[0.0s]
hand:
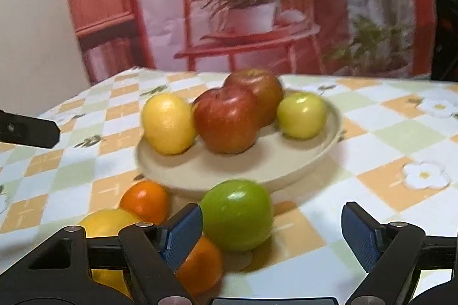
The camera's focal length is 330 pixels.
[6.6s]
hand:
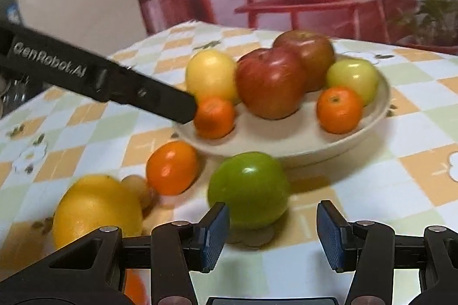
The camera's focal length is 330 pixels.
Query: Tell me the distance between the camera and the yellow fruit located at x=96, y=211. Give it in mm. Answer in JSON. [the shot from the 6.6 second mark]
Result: {"value_mm": 150}
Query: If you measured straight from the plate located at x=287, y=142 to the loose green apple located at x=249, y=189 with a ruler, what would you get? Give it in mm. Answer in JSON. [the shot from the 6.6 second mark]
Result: {"value_mm": 94}
